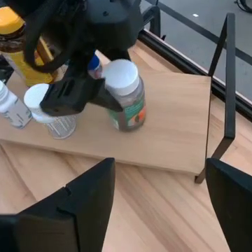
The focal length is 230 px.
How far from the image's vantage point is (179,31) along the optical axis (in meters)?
1.828

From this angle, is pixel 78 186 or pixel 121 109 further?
pixel 121 109

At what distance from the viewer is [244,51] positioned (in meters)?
1.633

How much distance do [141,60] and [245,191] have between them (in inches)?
19.43

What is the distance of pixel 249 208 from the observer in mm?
70

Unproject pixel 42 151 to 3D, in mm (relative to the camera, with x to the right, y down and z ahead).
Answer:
(-158, 49, 444)

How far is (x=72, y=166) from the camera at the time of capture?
422 millimetres

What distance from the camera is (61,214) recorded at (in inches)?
2.30

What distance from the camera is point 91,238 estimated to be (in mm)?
71

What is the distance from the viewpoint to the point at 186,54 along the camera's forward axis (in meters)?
1.691

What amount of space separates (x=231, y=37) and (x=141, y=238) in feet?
1.044

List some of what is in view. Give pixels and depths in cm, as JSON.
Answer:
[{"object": "green label", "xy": [132, 110], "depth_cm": 33.9}]

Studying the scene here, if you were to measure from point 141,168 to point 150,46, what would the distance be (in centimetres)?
30.3

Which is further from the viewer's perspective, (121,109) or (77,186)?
(121,109)

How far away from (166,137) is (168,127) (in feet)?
0.063

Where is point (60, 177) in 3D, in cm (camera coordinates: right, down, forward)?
(-11.6, 9.2, 41.4)

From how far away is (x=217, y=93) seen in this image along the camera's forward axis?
452 mm

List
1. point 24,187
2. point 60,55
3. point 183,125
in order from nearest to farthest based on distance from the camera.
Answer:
point 60,55
point 183,125
point 24,187
